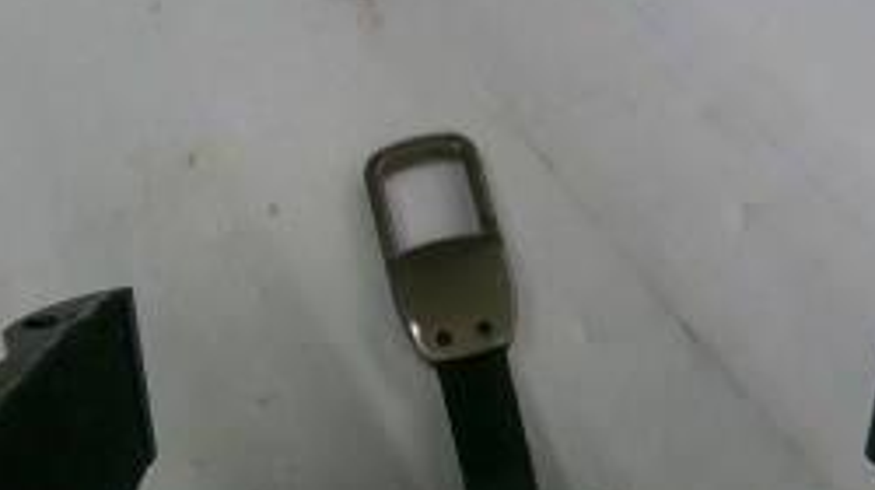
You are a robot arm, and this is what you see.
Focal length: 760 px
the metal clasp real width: 0.8 inches
